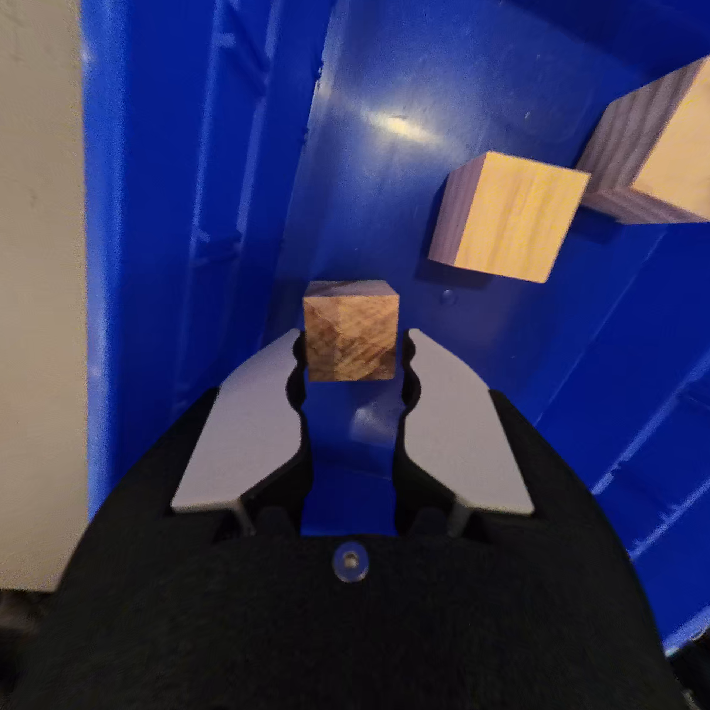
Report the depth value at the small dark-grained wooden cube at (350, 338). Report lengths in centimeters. It's roughly 12.6 centimeters from the lens.
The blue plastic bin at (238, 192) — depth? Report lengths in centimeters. Looks like 9.1 centimeters.
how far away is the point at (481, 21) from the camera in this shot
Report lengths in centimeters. Roughly 11.8 centimeters.
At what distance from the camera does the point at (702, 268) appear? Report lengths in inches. 5.3 inches, roughly.
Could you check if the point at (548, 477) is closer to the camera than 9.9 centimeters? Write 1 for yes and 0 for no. 1
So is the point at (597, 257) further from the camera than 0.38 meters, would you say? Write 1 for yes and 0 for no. 0
